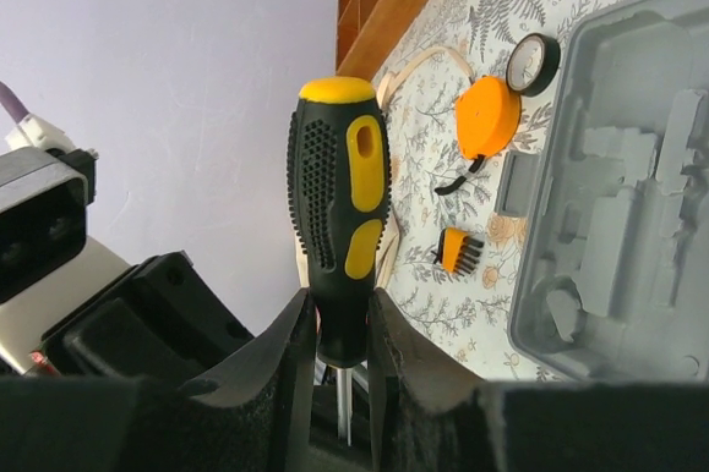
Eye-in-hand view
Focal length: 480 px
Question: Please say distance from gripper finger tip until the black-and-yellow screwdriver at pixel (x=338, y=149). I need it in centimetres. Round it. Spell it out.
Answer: Five centimetres

